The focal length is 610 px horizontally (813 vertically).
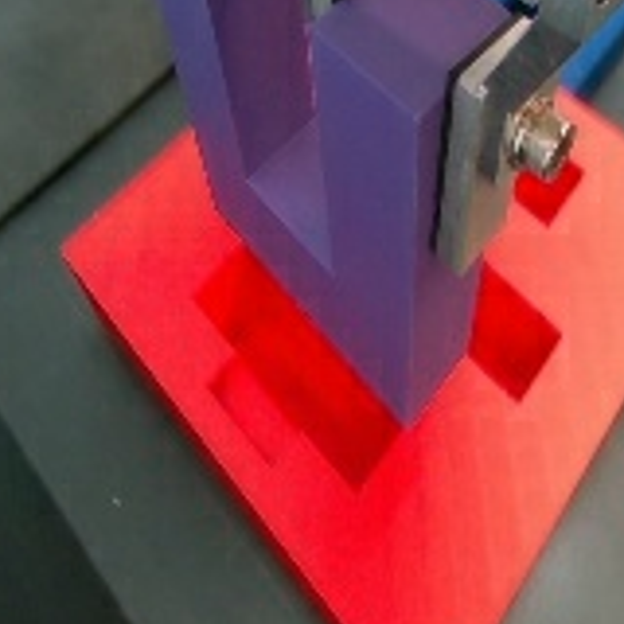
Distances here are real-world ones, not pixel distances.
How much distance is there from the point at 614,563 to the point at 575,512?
0.02 metres

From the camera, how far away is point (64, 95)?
0.39 metres

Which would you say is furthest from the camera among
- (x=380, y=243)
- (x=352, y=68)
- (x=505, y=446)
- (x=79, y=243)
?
(x=79, y=243)

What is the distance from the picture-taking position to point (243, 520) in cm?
29.6

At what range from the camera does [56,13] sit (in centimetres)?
38.4

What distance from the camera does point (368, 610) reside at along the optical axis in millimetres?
224

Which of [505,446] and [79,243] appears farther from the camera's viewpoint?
[79,243]

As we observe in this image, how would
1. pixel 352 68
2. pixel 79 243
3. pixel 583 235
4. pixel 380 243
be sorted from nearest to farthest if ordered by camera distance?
1. pixel 352 68
2. pixel 380 243
3. pixel 583 235
4. pixel 79 243

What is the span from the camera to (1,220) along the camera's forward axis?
0.39m

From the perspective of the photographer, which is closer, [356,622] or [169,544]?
[356,622]

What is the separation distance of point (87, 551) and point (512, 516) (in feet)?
0.64

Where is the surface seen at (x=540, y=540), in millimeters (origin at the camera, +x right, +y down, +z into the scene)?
(88, 66, 227)

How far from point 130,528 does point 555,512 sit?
7.65 inches

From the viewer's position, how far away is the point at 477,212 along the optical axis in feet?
0.41

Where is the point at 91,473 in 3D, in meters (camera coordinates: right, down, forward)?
(-0.108, 0.060, 0.313)

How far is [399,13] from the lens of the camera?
0.12 metres

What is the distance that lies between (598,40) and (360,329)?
0.28 meters

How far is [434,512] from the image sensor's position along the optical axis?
0.24 m

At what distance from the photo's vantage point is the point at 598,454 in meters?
0.29

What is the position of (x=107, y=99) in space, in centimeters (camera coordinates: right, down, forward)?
(-13.0, -10.2, 40.1)

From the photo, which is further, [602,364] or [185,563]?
[185,563]

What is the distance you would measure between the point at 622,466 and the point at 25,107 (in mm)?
368

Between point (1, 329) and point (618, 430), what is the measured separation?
33.2 cm
